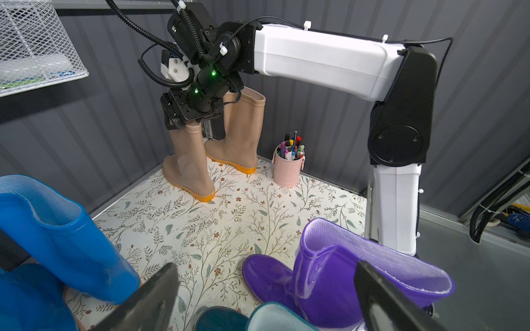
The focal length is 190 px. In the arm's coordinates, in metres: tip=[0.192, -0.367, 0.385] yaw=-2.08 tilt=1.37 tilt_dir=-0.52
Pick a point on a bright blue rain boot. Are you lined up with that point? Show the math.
Bright blue rain boot: at (47, 222)
Spot straight below the gripper: (259, 324)
Error right in the image ≈ -0.264 m
Error up in the image ≈ 0.093 m
Image right, in the arm's axes = (cos(yaw), sin(yaw)) = (cos(-2.08), sin(-2.08)) = (-0.487, -0.873)
Image up, in the arm's axes = (-sin(yaw), cos(yaw)) = (0.873, -0.487)
Move = error right × image right + error up × image up = -0.264 × (-0.487, -0.873) + 0.093 × (0.873, -0.487) = (0.210, 0.185) m
Goal = tip + move = (0.192, -0.367) + (0.210, 0.185) = (0.402, -0.182) m
Length of the move = √(0.210² + 0.185²) = 0.280 m
Lined up (within 0.02 m)? 0.280 ≥ 0.02, so no
